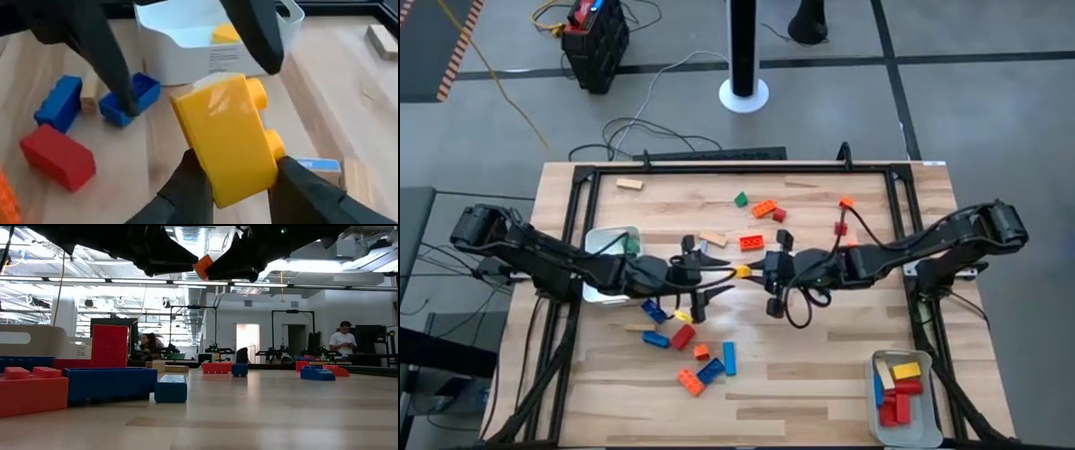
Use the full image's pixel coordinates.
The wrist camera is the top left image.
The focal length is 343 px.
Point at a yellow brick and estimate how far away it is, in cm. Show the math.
Pixel: (225, 136)
Edges: (210, 77), (259, 192)
Size in the image = √((259 − 210)² + (192 − 77)²) = 125 px
Physical size ≈ 3.4 cm
Distance = focal length × physical size / size in the image = 343 × 3.4 / 125 = 9.3 cm
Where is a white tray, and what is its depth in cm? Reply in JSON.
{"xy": [184, 47], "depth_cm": 37.9}
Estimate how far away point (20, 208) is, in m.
0.285
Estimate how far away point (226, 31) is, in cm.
47.6
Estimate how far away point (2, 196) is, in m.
0.245
